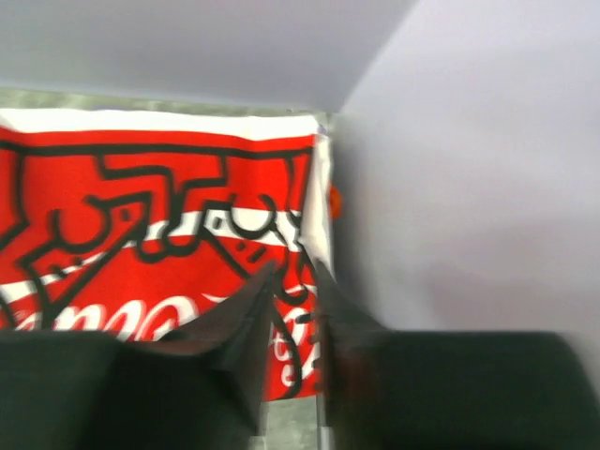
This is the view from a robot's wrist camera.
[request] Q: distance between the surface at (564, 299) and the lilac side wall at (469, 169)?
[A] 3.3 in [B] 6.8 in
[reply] A
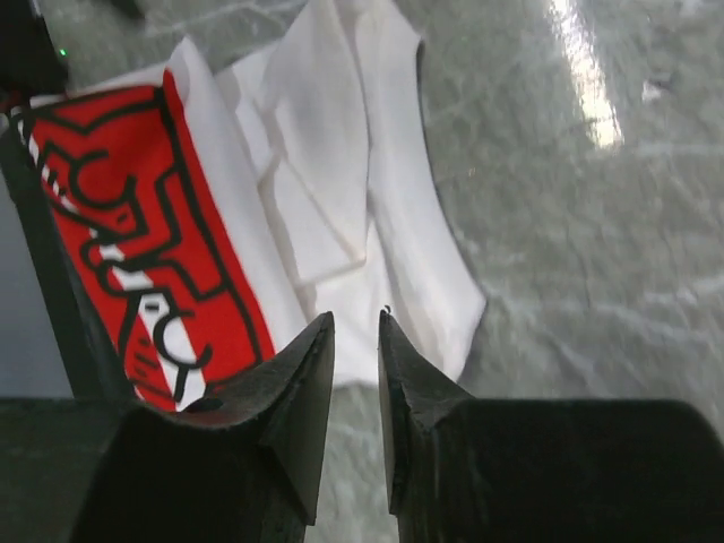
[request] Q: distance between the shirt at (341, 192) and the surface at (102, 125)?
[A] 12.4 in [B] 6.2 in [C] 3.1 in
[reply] B
